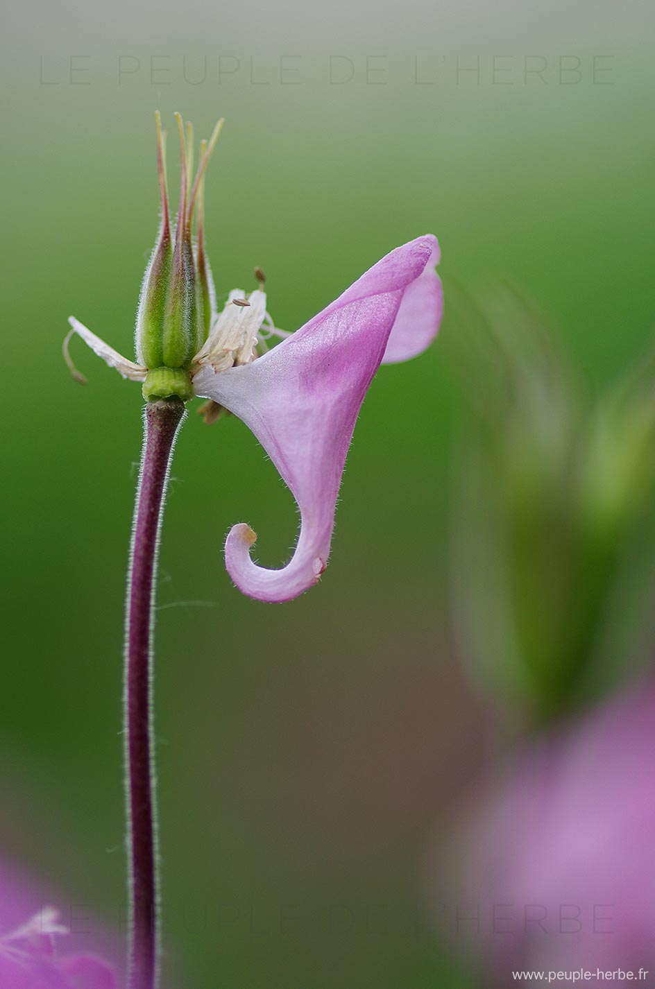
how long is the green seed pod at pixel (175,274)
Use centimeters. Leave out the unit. 2
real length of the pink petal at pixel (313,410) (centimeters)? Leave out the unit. 3
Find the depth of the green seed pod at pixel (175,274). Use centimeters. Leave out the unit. 12
